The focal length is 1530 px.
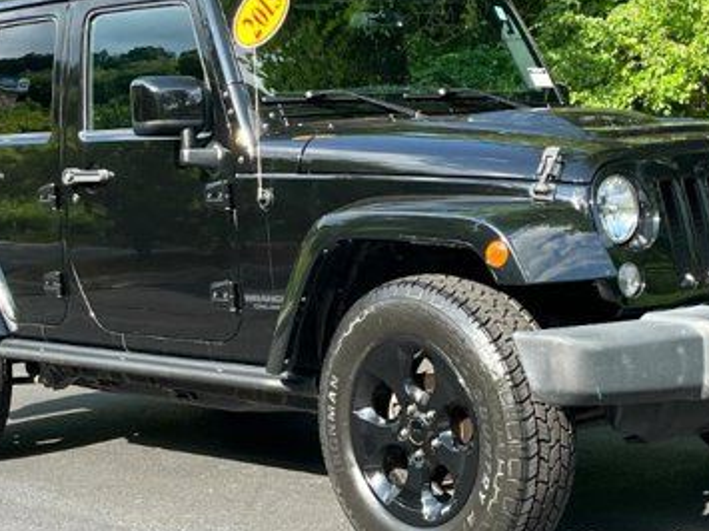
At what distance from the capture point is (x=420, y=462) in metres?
4.70

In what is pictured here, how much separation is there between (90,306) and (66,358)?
0.78 feet

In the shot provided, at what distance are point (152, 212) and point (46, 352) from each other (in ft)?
2.92

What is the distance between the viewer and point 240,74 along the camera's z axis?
17.9ft

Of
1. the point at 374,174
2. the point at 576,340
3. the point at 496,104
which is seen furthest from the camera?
the point at 496,104

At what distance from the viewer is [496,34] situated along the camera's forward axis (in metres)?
6.35

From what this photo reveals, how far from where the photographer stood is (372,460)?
4.81m

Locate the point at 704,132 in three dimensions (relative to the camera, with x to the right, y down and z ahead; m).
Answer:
(1.16, -0.44, 5.02)

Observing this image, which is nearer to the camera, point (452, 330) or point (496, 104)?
point (452, 330)

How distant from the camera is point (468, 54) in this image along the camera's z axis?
615cm

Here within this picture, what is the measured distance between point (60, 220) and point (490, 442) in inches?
97.6

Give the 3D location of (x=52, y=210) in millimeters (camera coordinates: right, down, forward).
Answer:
(-1214, -222, 6219)

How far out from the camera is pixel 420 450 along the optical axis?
15.4 feet

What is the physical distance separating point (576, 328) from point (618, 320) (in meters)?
0.36

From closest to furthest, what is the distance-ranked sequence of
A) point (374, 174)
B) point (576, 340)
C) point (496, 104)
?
point (576, 340) → point (374, 174) → point (496, 104)

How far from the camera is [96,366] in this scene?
5975mm

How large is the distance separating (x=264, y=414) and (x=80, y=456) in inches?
44.4

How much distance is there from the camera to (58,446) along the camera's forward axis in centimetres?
730

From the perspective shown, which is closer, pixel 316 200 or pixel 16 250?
pixel 316 200

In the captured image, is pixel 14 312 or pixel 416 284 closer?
pixel 416 284

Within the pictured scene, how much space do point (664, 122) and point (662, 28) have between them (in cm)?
907

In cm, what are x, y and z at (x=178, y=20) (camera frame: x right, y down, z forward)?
(-66, -91, 574)

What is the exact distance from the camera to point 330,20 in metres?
5.83
